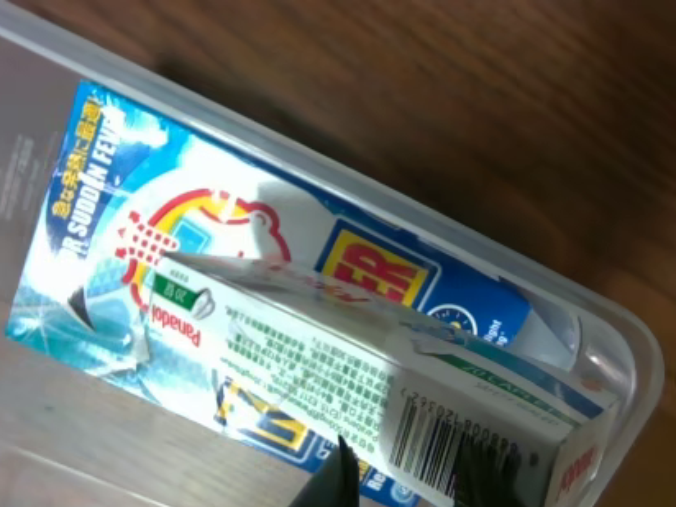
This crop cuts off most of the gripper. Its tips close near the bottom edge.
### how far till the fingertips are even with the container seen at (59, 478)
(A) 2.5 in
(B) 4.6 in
(B)

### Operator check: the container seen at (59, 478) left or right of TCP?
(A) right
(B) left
(B)

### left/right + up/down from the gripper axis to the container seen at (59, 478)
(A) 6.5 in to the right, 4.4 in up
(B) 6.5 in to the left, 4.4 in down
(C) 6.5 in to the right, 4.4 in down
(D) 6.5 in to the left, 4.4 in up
(B)

